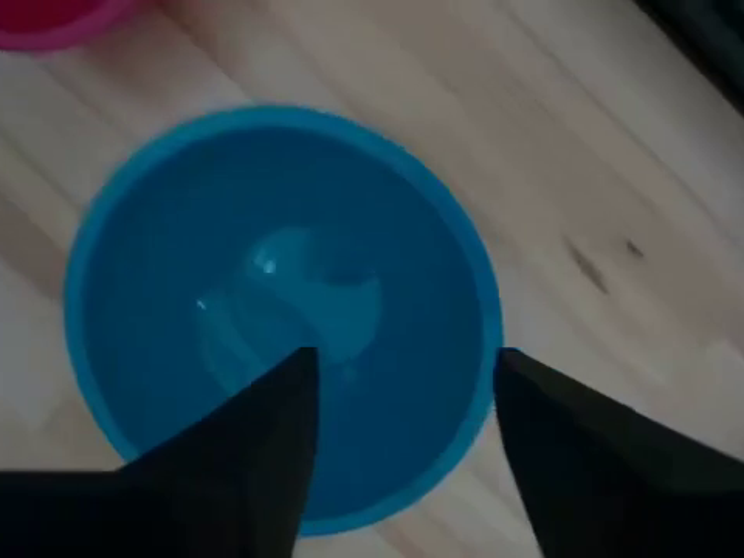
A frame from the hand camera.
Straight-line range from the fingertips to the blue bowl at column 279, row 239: 13 centimeters.
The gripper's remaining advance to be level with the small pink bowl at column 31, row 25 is 11 centimeters.
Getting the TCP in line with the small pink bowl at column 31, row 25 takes 13 centimeters left and 8 centimeters up.
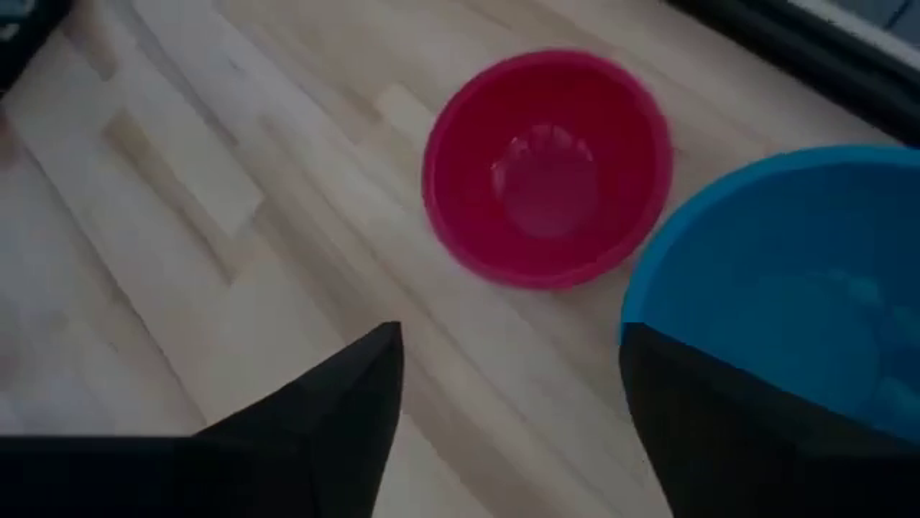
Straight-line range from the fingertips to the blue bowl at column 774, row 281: 18 centimeters.
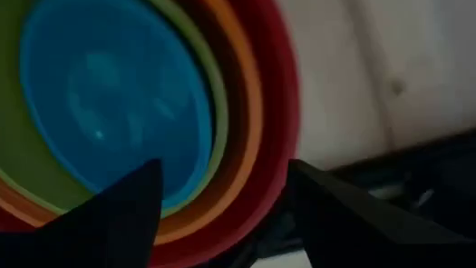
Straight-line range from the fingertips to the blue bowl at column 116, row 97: 14 centimeters.
